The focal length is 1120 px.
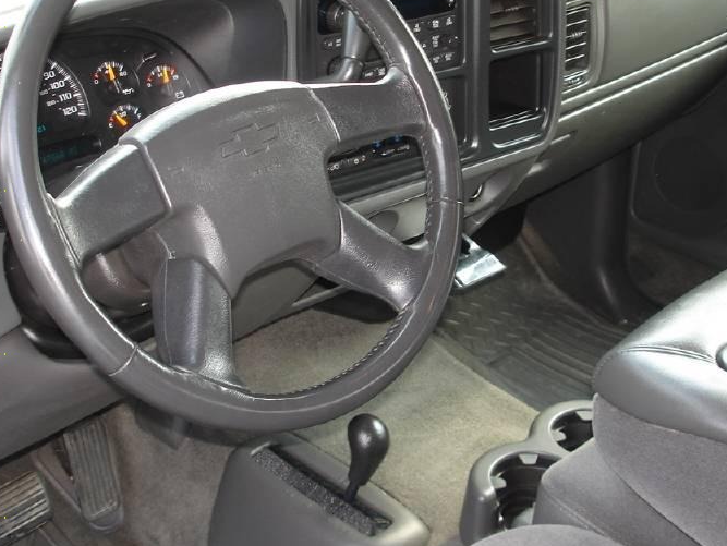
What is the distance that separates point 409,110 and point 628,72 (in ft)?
3.64

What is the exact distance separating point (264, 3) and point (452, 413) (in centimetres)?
112

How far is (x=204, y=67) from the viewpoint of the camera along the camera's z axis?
1.55 meters

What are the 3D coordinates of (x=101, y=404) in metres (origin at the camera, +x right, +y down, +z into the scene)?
(-0.41, 0.20, 1.73)

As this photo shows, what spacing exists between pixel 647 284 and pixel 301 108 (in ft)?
6.16

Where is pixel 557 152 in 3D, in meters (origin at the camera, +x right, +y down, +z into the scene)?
(0.41, -0.25, 2.34)

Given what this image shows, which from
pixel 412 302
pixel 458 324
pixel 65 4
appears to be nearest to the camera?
pixel 65 4

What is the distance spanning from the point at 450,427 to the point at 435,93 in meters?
1.08

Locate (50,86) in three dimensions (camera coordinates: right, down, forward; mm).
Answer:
(-390, -232, 1377)

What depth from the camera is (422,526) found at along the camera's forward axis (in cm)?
192

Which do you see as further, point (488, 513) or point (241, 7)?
point (488, 513)

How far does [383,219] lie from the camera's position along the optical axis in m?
1.84

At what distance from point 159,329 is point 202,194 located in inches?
5.9

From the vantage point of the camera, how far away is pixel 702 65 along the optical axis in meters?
2.62

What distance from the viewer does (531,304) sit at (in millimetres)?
2854

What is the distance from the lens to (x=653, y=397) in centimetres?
124

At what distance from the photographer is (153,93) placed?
1516mm

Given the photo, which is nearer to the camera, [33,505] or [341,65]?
[341,65]

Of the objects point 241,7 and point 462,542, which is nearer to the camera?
point 241,7

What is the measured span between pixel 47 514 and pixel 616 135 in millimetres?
1479

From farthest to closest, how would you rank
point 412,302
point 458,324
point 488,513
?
point 458,324
point 488,513
point 412,302

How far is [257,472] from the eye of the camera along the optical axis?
1.96 m

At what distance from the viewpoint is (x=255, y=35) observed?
1554mm
